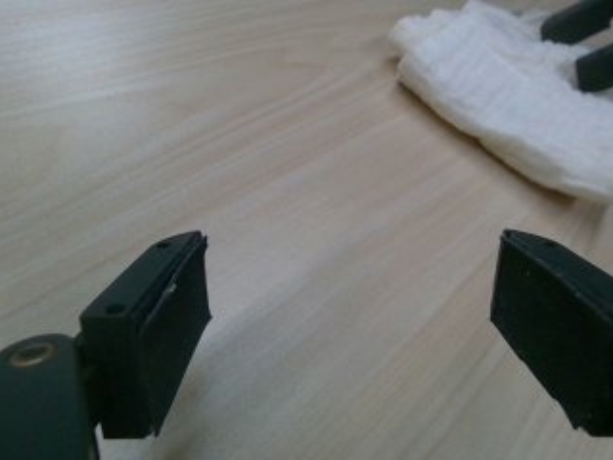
**Question:** Report the depth value at the point at x=495, y=349. No need to be exact.
**Answer:** About 157 millimeters

**Question:** Need depth of the point at x=470, y=361 from the camera. No need to be exact.
**Answer:** About 151 millimeters

**Question:** please estimate depth for the point at x=10, y=313
No need to be exact.
**Answer:** About 123 millimeters

**Question:** Between the point at x=108, y=144 and the point at x=500, y=441, which is nearer the lens?
**Answer:** The point at x=500, y=441

